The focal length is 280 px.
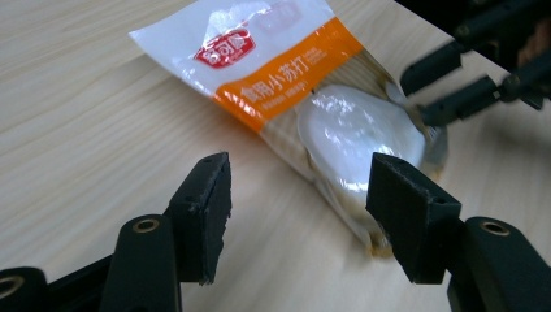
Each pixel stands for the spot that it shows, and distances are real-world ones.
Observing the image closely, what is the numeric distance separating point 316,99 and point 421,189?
5.08 inches

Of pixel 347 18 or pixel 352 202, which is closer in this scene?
pixel 352 202

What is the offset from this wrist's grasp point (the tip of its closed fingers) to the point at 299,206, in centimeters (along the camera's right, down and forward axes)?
(0.5, 2.4, 6.2)

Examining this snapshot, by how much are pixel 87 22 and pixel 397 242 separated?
0.831 ft

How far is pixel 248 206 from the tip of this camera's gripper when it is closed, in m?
0.064

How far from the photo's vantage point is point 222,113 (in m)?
0.197

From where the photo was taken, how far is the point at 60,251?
0.443ft

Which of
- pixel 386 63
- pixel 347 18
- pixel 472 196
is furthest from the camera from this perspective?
pixel 347 18

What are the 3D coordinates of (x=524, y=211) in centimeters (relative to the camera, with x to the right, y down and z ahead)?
(19.2, 4.2, 21.6)

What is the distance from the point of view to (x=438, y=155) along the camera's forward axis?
20.0 cm

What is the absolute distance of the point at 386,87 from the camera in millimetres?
219

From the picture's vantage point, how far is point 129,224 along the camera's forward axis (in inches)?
2.61

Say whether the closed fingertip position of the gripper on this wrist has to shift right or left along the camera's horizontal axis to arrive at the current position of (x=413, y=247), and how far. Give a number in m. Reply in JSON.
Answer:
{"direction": "right", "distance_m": 0.027}

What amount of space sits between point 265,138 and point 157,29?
0.102m

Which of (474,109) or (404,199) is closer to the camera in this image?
(404,199)

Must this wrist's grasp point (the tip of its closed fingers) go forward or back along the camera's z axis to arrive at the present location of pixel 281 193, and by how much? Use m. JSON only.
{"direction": "forward", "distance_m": 0.064}

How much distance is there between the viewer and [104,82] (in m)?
0.188

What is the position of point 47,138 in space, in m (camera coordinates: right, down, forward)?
(-0.131, -0.010, 0.161)

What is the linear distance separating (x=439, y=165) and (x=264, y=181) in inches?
4.91

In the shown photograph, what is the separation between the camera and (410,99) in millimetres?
252

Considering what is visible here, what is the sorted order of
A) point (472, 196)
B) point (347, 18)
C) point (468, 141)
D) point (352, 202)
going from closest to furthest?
point (352, 202) → point (472, 196) → point (468, 141) → point (347, 18)

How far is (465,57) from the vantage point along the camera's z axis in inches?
12.15

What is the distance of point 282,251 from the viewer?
16.0 cm

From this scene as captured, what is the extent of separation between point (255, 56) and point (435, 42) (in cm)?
23.0

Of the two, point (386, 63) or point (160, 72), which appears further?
point (386, 63)

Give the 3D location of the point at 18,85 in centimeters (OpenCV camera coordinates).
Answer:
(-15.9, -4.4, 17.3)
